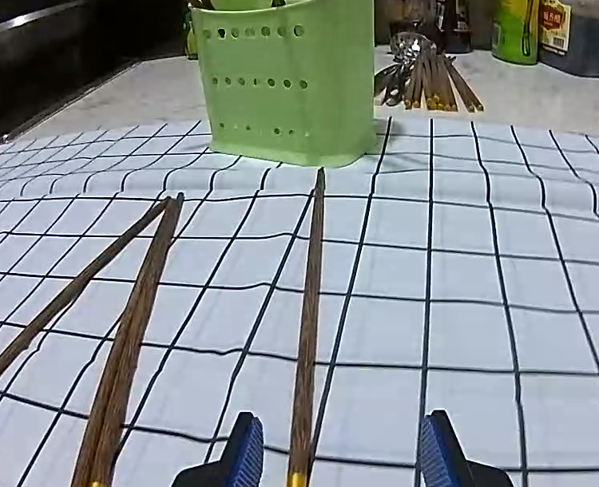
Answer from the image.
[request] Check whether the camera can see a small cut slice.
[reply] no
[request] How much depth separates the pale green perforated holder seen at <290, 76> from the surface at <528, 125>? [m]
[reply] approximately 0.097 meters
